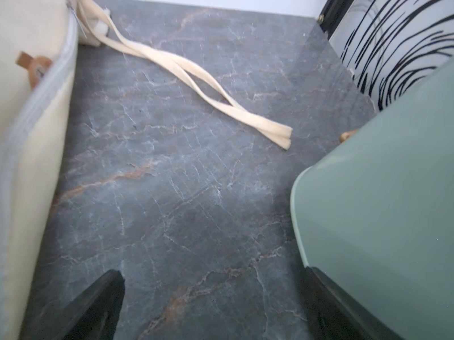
Could you tell me how far to the left or right the pale zipper strip near column 19, row 141 is from the fingers? Answer: 12.3 cm to the left.
Distance the end effector must still advance to draw level with the pale zipper strip near column 19, row 141? Answer: Approximately 5.0 cm.
The mint toaster near column 402, row 206: left or right of the hand? Answer: Right.
Report the mint toaster near column 402, row 206's offset above or below the gripper's aim line in the gripper's frame. Answer: 4.0 cm up.
What vertical offset, in the gripper frame, lies between the pale zipper strip near column 19, row 141 and the gripper's approach axis? Answer: 4.9 cm up.
